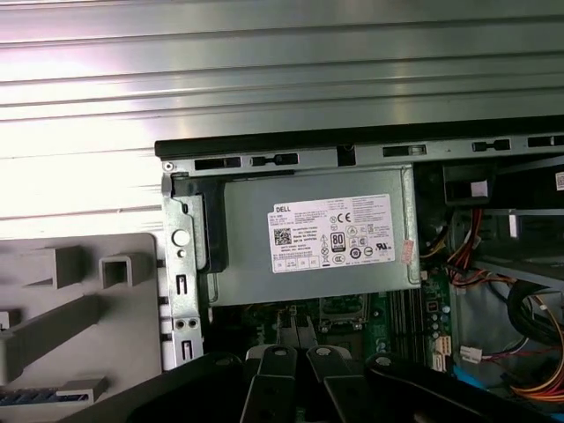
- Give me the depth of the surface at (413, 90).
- Approx. 375 mm.
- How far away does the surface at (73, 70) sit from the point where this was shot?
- Approx. 364 mm.
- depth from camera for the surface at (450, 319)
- Approx. 367 mm.
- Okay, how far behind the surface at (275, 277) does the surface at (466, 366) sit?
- Approx. 160 mm.
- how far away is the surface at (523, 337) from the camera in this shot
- Approx. 351 mm.
